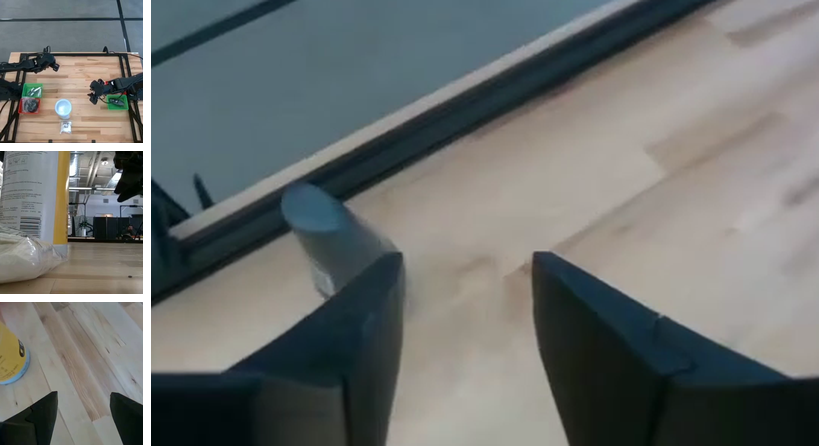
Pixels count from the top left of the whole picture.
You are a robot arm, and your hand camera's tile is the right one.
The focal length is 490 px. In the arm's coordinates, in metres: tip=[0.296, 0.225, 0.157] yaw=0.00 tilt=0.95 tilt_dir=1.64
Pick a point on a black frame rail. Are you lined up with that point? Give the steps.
Black frame rail: at (443, 108)
Where the gripper would land if lowered straight down: (486, 412)
Offset right in the picture ≈ -0.017 m
Offset up in the picture ≈ 0.181 m
Picture right, in the arm's axes = (cos(yaw), sin(yaw)) = (cos(0.00), sin(0.00)) = (1.000, 0.000)
Picture up, in the arm's axes = (-sin(yaw), cos(yaw)) = (0.000, 1.000)
Move = offset right * picture right + offset up * picture up = -0.017 * (1.000, 0.000) + 0.181 * (0.000, 1.000) = (-0.017, 0.181) m
New position = tip + move = (0.296, 0.225) + (-0.017, 0.181) = (0.279, 0.406) m
Length of the move = sqrt((-0.017)^2 + 0.181^2) = 0.182 m
Lined up (within 0.02 m)? 0.182 >= 0.02, so no
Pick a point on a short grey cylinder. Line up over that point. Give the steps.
Short grey cylinder: at (326, 227)
Where the gripper would land if lowered straight down: (486, 412)
Offset right in the picture ≈ -0.054 m
Offset up in the picture ≈ 0.044 m
Picture right, in the arm's axes = (cos(yaw), sin(yaw)) = (cos(0.00), sin(0.00)) = (1.000, 0.000)
Picture up, in the arm's axes = (-sin(yaw), cos(yaw)) = (0.000, 1.000)
Move = offset right * picture right + offset up * picture up = -0.054 * (1.000, 0.000) + 0.044 * (0.000, 1.000) = (-0.054, 0.044) m
New position = tip + move = (0.296, 0.225) + (-0.054, 0.044) = (0.242, 0.269) m
Length of the move = sqrt((-0.054)^2 + 0.044^2) = 0.070 m
Lined up already (within 0.02 m)? 0.070 >= 0.02, so no
